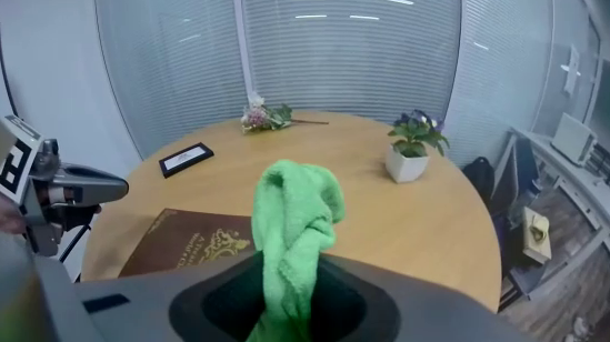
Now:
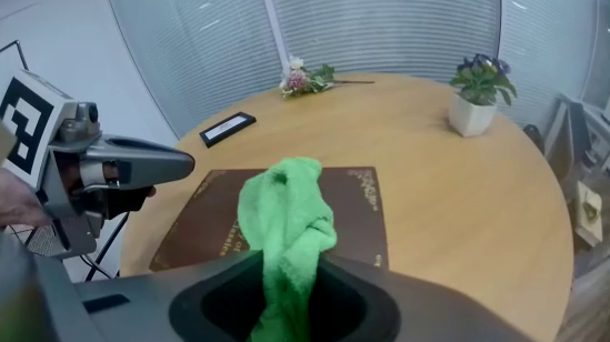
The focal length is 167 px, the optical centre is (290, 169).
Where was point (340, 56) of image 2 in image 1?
[304, 89]
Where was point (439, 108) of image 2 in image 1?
[380, 153]
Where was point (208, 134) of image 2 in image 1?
[167, 164]
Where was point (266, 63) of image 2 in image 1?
[233, 92]
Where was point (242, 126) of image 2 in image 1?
[200, 158]
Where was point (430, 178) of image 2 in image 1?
[358, 224]
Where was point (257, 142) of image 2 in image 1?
[212, 177]
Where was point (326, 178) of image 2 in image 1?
hidden
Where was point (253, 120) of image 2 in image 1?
[211, 154]
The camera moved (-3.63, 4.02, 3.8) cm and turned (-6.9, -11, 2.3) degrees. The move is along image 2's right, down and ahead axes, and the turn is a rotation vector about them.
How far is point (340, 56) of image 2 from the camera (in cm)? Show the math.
In image 1: (304, 89)
Lens distortion: too large to triangulate
Depth by eye ≈ 66.4 cm
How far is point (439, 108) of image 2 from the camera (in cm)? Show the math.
In image 1: (380, 153)
Lens distortion: too large to triangulate
Depth by eye ≈ 31.2 cm
